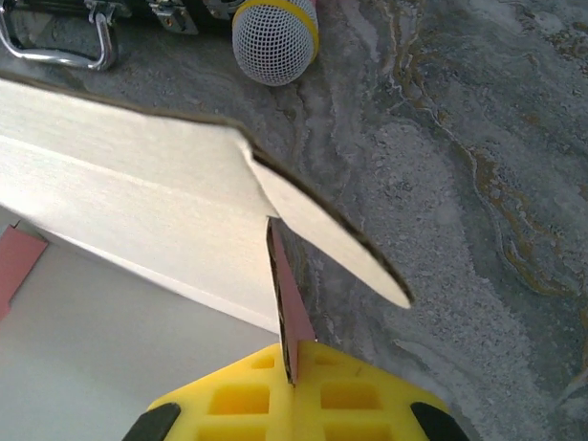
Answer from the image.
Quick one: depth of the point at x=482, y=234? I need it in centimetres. Estimated at 20.1 centimeters.
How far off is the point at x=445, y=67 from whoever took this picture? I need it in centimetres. That's 22.9 centimeters.
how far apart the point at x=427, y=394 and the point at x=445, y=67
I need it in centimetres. 21.7 centimeters
